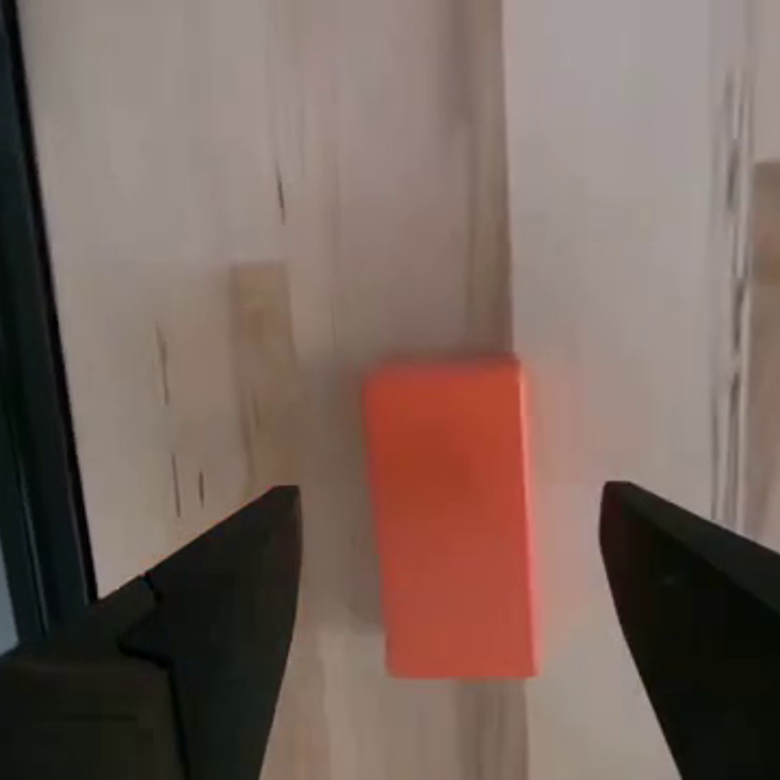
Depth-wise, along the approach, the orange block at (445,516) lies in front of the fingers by 1.7 centimeters.
